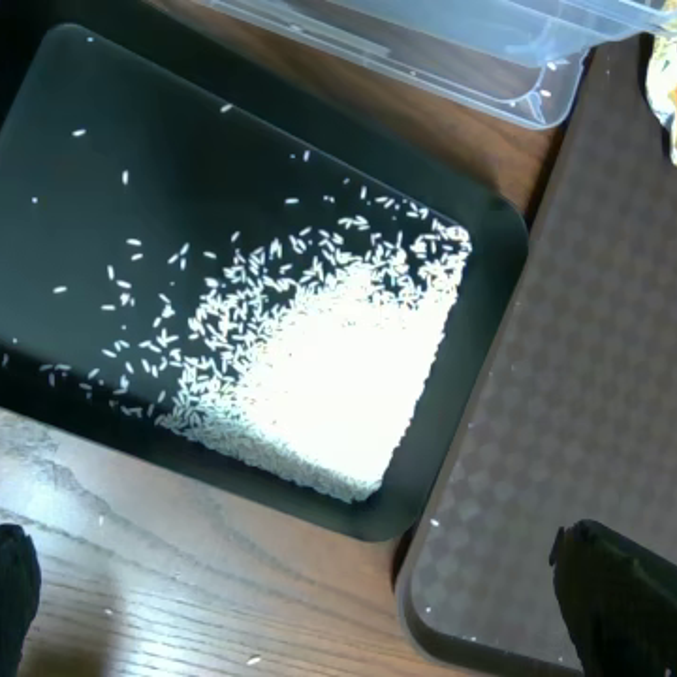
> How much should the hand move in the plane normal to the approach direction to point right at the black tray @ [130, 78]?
8 centimetres to the left and 6 centimetres up.
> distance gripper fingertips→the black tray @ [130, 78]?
28 centimetres.
